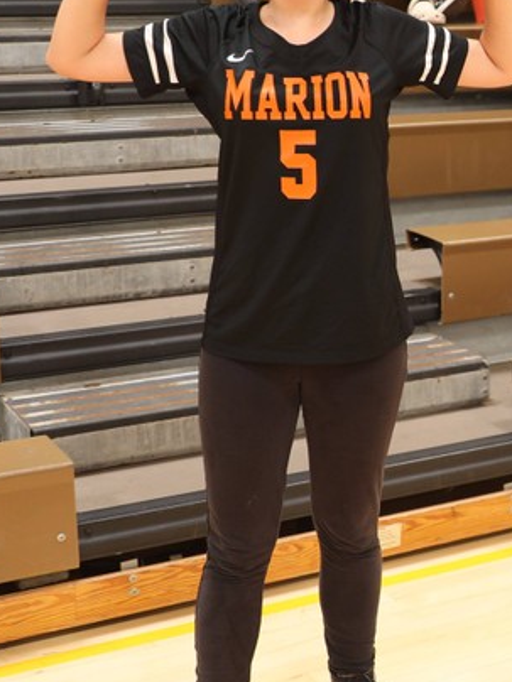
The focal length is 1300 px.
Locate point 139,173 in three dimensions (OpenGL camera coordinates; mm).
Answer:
(-290, 418, -3235)

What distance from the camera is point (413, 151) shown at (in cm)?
332

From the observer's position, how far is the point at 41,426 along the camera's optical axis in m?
2.46

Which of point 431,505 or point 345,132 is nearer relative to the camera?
point 345,132

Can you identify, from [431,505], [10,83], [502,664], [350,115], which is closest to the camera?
[350,115]

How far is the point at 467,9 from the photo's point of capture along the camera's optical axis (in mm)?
4202

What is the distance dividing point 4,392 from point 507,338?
4.14 ft

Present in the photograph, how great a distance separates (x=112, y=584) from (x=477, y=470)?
2.60ft

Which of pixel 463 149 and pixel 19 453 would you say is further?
pixel 463 149

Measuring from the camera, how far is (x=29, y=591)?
2.26 meters

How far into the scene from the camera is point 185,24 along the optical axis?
61.8 inches

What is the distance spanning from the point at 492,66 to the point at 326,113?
9.7 inches

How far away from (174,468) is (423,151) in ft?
4.03

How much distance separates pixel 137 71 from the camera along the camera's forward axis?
5.11 feet

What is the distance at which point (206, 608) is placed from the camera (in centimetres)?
174

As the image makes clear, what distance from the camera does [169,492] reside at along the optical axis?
243cm

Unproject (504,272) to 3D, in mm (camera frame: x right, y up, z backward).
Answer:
(592, 163, -3073)

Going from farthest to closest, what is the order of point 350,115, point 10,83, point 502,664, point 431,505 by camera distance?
point 10,83
point 431,505
point 502,664
point 350,115

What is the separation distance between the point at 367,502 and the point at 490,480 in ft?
3.50

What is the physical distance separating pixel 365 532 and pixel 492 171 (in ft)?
6.23

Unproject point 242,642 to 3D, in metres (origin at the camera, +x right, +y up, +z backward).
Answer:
(-0.02, -0.40, -1.75)

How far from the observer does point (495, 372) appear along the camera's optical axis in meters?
3.10

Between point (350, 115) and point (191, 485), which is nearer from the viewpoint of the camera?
point (350, 115)
